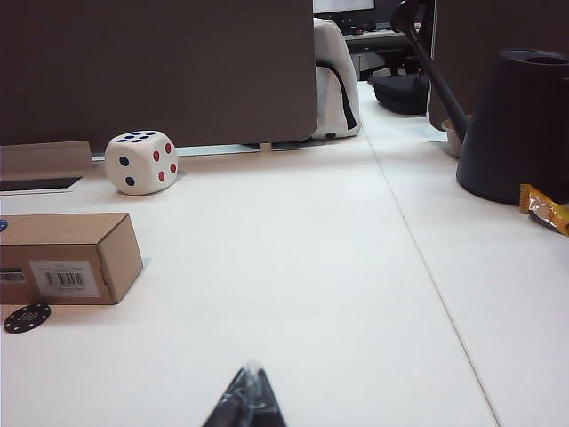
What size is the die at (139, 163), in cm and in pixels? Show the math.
Actual size: about 11.0 cm
Opposite edges: (105, 167), (178, 159)
Size in the image = sqrt((178 - 105)^2 + (167 - 159)^2) = 73 px
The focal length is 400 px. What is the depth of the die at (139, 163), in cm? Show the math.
Depth = focal length * actual size / size in the image = 400 * 11.0 / 73 = 60.3 cm
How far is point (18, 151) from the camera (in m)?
0.75
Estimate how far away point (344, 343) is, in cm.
32.2
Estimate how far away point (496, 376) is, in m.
0.28
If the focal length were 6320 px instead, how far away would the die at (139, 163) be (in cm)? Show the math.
Depth = focal length * actual size / size in the image = 6320 * 11.0 / 73 = 952.3 cm
